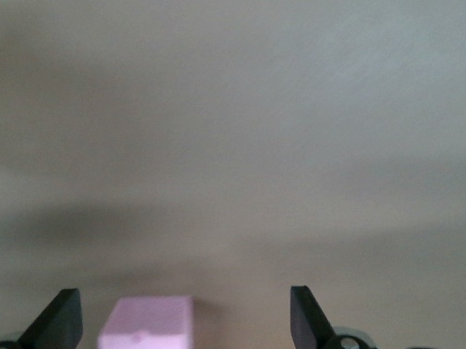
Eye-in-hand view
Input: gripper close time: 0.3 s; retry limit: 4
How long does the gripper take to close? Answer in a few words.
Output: 0.3 s
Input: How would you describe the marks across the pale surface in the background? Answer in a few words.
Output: soft, blurry shadows
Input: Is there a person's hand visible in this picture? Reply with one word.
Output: No
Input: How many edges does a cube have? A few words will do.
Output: twelve edges
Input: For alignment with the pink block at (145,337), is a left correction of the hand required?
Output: Yep
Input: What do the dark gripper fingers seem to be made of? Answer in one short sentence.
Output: They look like they are made of black plastic.
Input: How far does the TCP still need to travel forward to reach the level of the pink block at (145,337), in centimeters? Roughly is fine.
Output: To be level with the pink block at (145,337), the gripper must still advance 8 centimeters.
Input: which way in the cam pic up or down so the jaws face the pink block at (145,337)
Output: To face the pink block at (145,337) head-on, the arm should shift in its camera frame down.
